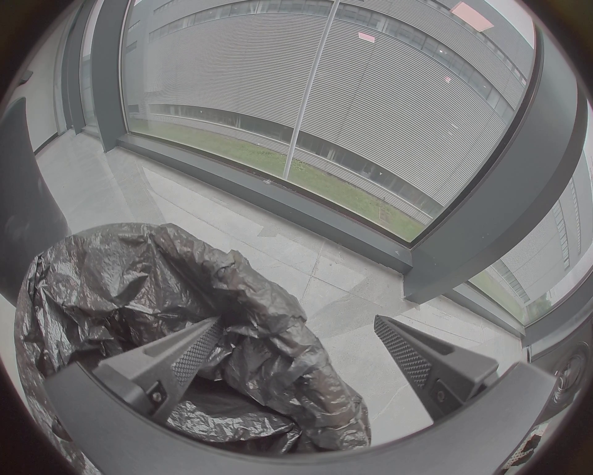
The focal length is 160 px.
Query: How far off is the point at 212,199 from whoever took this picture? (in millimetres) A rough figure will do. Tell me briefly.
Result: Looking through the camera, the point at 212,199 is about 410 millimeters away.
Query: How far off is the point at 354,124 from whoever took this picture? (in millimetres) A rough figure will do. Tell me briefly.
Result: Looking through the camera, the point at 354,124 is about 295 millimeters away.
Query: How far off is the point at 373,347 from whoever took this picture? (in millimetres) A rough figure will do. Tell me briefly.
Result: Looking through the camera, the point at 373,347 is about 282 millimeters away.
